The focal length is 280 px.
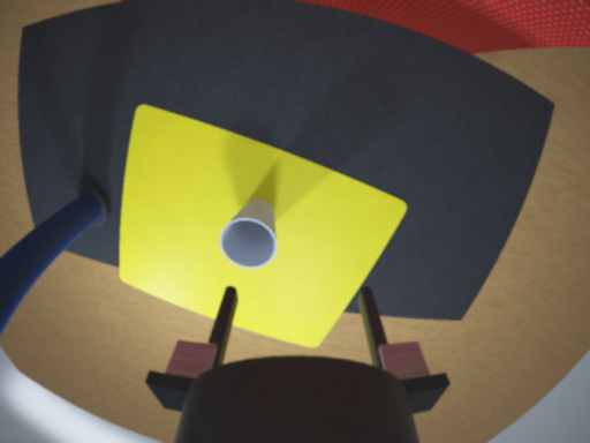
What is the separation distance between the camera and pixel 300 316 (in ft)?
1.980

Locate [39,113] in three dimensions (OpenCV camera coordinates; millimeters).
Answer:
(-565, -238, 403)

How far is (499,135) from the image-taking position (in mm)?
408

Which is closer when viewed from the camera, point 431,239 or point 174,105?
point 174,105

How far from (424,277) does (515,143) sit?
0.339m

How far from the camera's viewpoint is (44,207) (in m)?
0.505

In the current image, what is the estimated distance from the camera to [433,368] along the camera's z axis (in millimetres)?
1827

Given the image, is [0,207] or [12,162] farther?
[0,207]

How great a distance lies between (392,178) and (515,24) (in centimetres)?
46.3

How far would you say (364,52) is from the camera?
36.8cm

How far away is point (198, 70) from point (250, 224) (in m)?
0.281

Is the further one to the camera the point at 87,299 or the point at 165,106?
the point at 87,299

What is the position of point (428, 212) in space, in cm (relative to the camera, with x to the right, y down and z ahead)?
(24.9, -1.6, 48.3)

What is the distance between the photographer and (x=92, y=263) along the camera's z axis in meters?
1.472

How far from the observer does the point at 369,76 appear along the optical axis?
38.5cm

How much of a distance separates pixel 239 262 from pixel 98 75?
43.6cm

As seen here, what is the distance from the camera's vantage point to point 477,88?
14.77 inches
